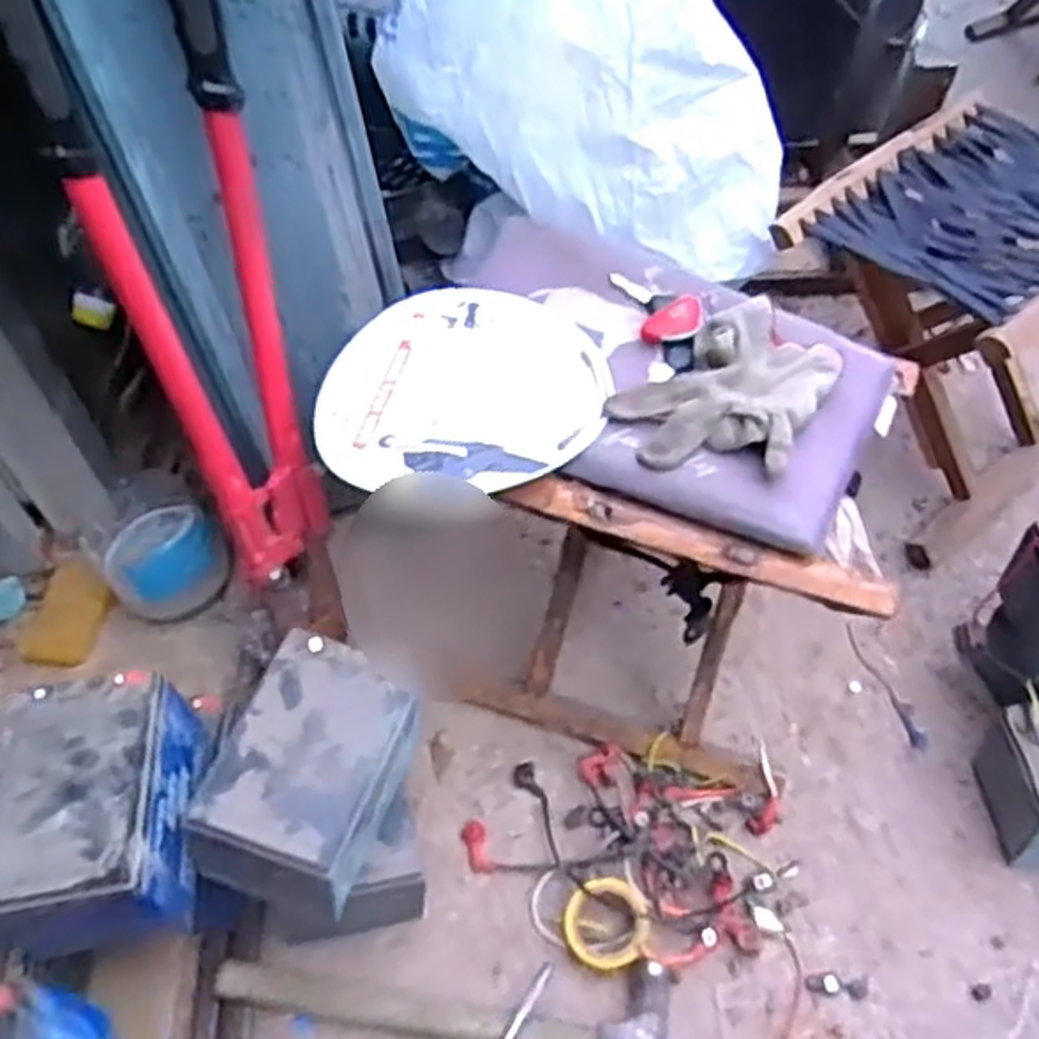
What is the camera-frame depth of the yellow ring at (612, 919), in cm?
79.2
